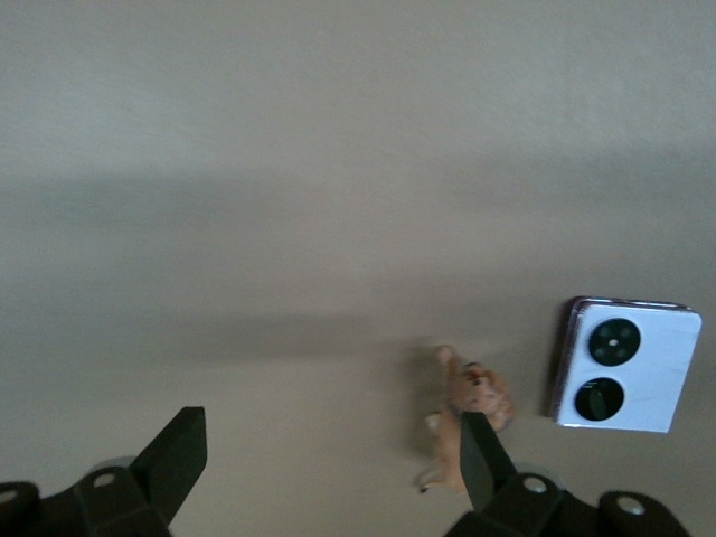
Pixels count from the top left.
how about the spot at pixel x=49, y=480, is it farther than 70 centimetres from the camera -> No
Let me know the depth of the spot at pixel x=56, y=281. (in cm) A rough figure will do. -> 28 centimetres
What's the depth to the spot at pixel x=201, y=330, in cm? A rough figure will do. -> 28 centimetres
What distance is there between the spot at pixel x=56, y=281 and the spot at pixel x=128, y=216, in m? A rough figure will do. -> 0.07 metres
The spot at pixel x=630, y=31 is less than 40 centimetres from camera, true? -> Yes
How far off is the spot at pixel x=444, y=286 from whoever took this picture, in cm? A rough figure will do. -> 27 centimetres
